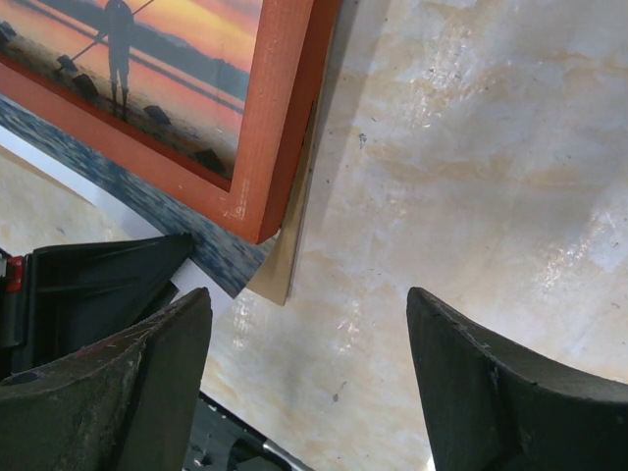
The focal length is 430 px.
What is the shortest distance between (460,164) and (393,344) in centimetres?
10.4

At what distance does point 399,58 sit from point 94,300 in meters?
0.194

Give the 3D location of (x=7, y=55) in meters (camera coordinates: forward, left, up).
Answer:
(0.280, 0.202, 0.119)

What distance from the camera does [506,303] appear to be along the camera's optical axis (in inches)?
7.22

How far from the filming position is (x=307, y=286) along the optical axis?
238mm

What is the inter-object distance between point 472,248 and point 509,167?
0.126 feet

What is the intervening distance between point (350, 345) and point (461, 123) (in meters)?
0.136

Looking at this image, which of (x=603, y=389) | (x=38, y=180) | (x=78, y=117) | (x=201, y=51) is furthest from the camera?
(x=38, y=180)

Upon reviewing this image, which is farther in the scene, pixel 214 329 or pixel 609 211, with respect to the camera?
pixel 214 329

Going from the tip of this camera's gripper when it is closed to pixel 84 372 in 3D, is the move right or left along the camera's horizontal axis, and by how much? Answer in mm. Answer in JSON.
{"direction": "left", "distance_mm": 40}

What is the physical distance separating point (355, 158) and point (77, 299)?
165 millimetres

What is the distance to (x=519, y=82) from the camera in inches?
5.83

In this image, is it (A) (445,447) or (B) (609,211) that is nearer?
(A) (445,447)

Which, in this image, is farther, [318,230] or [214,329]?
[214,329]

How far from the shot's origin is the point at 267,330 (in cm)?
27.1

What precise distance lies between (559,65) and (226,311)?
22.7cm

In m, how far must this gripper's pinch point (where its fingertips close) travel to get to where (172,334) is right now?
0.054

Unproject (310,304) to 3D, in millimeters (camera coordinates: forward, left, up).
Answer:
(243, 2, -40)

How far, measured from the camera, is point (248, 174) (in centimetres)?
19.0

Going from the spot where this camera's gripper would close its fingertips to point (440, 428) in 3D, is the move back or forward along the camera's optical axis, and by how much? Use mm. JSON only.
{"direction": "back", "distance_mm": 40}

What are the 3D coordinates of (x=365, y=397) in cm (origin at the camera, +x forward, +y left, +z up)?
(25.1, -3.1, -9.7)

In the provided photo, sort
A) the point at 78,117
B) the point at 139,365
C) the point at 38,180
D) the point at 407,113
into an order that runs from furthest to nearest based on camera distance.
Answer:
the point at 38,180, the point at 78,117, the point at 407,113, the point at 139,365

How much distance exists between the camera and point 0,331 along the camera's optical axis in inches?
8.14

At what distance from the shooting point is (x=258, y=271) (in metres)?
0.250

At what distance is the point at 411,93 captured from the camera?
0.168 meters

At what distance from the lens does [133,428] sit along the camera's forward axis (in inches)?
3.35

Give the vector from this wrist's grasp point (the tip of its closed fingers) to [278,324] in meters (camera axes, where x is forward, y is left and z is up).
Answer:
(0.115, 0.020, -0.034)
